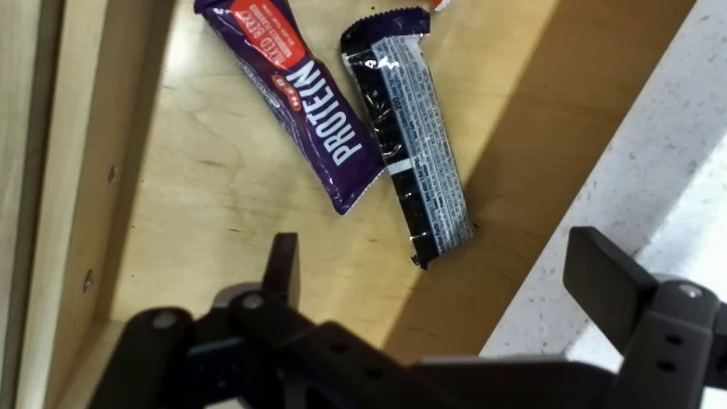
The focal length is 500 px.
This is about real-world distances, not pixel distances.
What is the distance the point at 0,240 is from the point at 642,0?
12.65 inches

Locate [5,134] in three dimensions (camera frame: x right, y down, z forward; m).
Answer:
(-0.111, -0.022, 0.149)

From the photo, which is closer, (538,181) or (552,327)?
(552,327)

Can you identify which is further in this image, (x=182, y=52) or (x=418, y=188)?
(x=418, y=188)

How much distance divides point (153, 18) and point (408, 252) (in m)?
0.203

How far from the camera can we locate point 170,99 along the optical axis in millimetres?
256

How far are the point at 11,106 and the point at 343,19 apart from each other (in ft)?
0.521

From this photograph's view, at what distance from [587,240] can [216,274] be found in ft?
0.763

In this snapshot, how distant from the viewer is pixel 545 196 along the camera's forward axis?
1.077 feet

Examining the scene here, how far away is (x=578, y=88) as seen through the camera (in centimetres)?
29.5

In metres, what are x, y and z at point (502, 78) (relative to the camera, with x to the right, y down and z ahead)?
(0.078, -0.071, 0.284)

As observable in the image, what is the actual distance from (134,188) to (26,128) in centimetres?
13.1

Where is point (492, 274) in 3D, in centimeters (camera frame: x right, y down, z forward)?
(8.9, 4.8, 35.2)

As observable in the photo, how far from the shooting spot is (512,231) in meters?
0.337

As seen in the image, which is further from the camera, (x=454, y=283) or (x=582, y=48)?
(x=454, y=283)

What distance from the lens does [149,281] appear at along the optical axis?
1.013ft

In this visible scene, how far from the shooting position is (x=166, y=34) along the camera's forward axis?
0.240 meters

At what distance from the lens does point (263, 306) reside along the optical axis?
0.360 ft

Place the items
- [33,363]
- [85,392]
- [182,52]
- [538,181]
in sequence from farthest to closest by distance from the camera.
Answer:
1. [538,181]
2. [85,392]
3. [182,52]
4. [33,363]

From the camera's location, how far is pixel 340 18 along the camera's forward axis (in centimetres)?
25.3

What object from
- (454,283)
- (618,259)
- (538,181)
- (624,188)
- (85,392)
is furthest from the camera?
(454,283)

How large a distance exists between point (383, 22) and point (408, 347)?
0.775 ft

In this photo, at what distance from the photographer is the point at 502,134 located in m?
0.301
